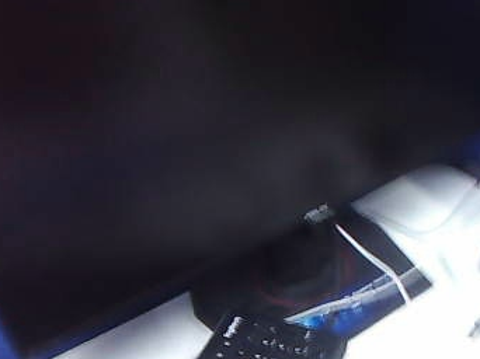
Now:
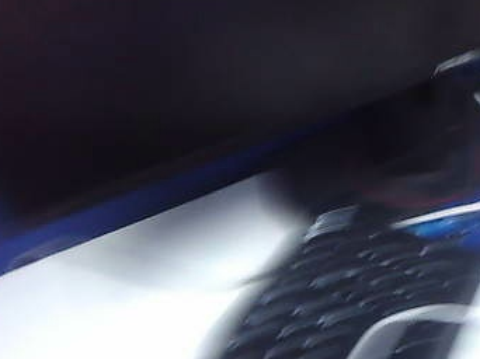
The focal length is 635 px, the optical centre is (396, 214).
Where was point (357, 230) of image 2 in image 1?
[261, 326]
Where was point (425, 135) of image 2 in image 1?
[304, 255]
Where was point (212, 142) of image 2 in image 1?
[161, 284]
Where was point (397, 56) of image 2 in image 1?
[274, 219]
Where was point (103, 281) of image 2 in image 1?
out of view
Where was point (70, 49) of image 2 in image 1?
[81, 247]
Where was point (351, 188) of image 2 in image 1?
[255, 296]
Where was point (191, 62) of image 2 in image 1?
[148, 242]
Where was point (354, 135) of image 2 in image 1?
[256, 257]
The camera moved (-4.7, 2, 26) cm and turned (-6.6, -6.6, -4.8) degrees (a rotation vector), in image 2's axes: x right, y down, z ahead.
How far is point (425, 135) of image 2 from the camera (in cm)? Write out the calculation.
Same point in image 1: (304, 255)
Lens distortion: small
Without the rotation = (304, 255) rotated by (6.6, 6.6, 4.8) degrees = (378, 177)
Disparity in x = 378 - 425 = -47 px
Pixels from centre = 378 - 396 = -18 px
Depth = (focal length * move right - pixels from centre * move ahead) / disparity = (635 * (-4.7) - (-18) * 26) / (-47) = (-2984.5 - (-468)) / (-47) = -2516.5 / (-47) = 53.5 cm
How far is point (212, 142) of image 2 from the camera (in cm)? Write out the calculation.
Same point in image 1: (161, 284)
Lens distortion: small
Without the rotation = (161, 284) rotated by (6.6, 6.6, 4.8) degrees = (240, 193)
Disparity in y = 193 - 142 = 51 px
Pixels from centre = 193 - 214 = -21 px
Depth = (focal length * move down - pixels from centre * move ahead) / disparity = (635 * 2 - (-21) * 26) / 51 = (1270 - (-546)) / 51 = 1816 / 51 = 35.6 cm
